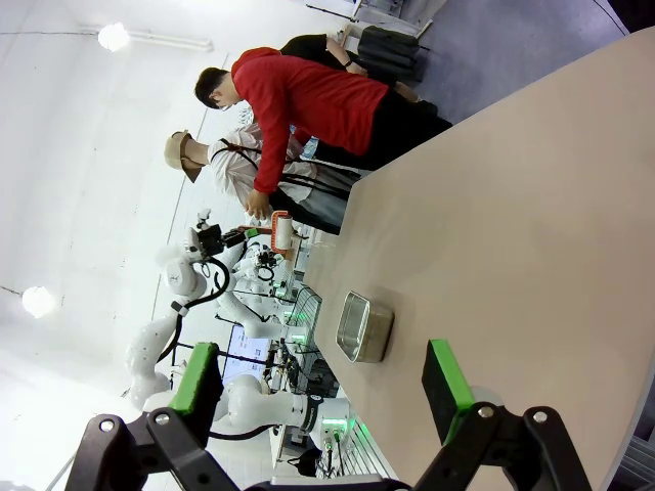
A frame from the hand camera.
How far off is the spot at pixel (133, 214) from whoever took this picture (cm)? Round it.
=> 412cm
How far off is the spot at pixel (76, 364) from whoever took this picture (cm)? Round it.
=> 390cm
How far off is the spot at pixel (519, 48) from whoever took this picture (cm)? Round it.
=> 180cm
How far off is the spot at pixel (426, 274) from whoever took this picture (cm)? Round it.
=> 62cm
How far off is the spot at pixel (110, 29) from whoever took this picture (cm)? Round it.
=> 326cm
How far off is the spot at pixel (58, 97) from whoever took this picture (cm)? Round it.
=> 371cm
What's the distance between the spot at pixel (110, 29) and the spot at pixel (133, 214) (cm)? Round it.
=> 234cm
Estimate depth: the spot at pixel (624, 190). Give it in cm. Round it.
=> 26cm
